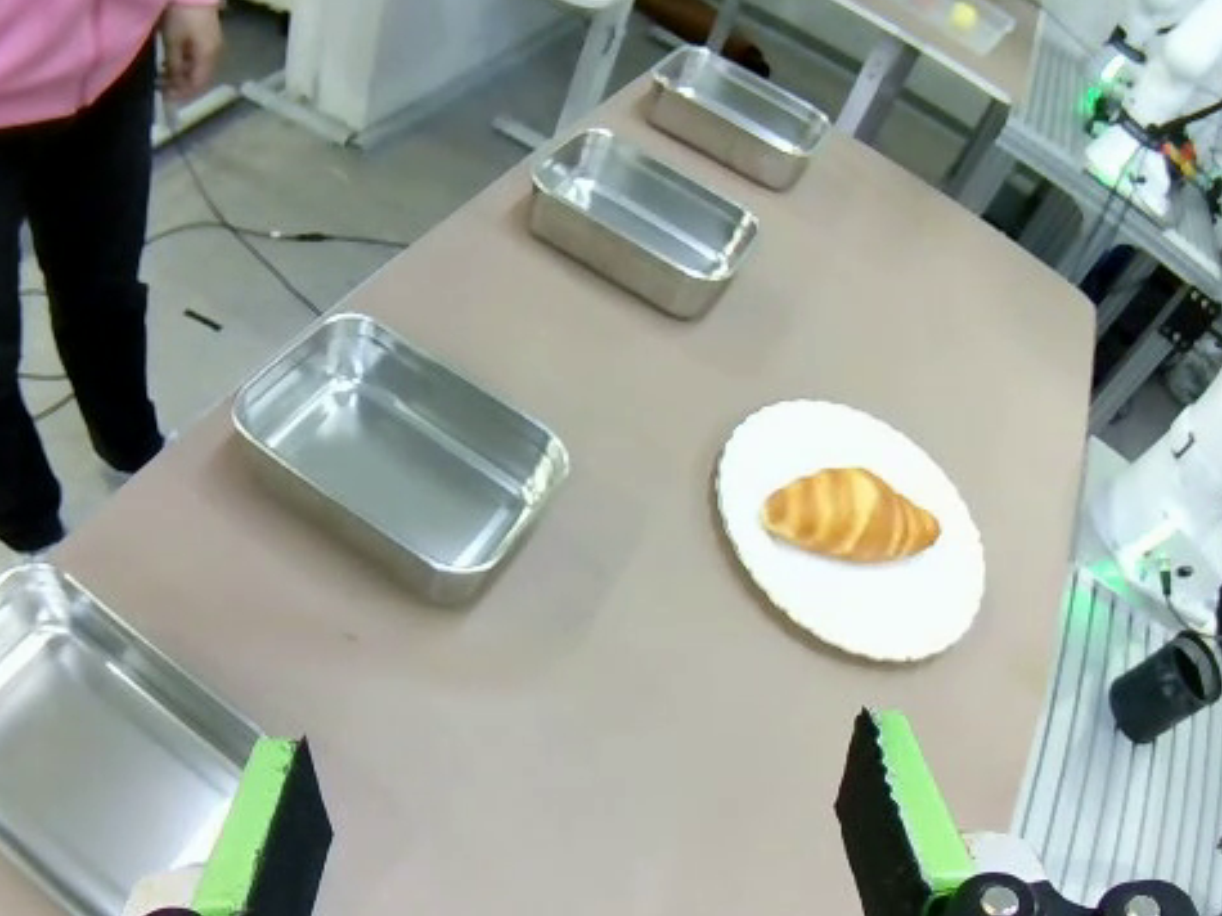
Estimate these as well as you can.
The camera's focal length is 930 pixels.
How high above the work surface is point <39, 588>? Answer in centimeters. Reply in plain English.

It's 4.7 cm up.

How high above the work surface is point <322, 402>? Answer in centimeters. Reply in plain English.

Its height is 1.8 cm.

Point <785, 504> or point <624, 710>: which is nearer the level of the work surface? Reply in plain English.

It's point <624, 710>.

